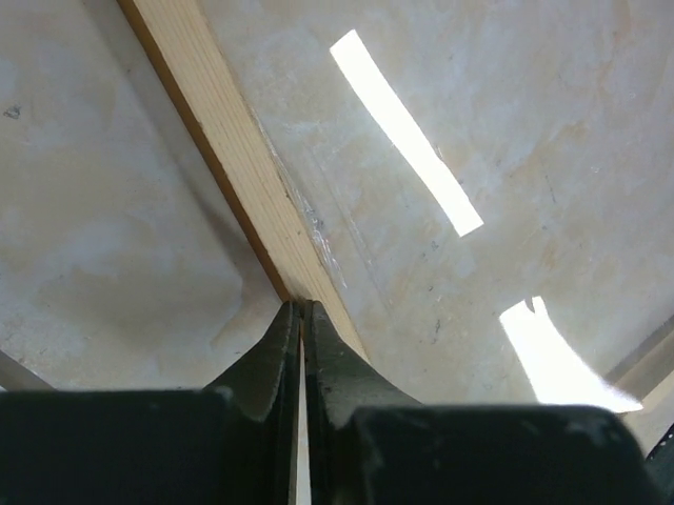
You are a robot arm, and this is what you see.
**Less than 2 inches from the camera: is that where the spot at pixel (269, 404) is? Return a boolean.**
false

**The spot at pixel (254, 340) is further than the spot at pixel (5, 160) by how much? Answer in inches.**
1.9

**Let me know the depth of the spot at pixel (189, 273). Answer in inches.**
5.8

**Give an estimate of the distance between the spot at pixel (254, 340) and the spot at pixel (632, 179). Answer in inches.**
8.5

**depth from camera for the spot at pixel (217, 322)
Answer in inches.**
6.2

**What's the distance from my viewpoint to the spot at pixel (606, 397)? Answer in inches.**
11.4

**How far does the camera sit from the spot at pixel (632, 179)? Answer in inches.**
9.8

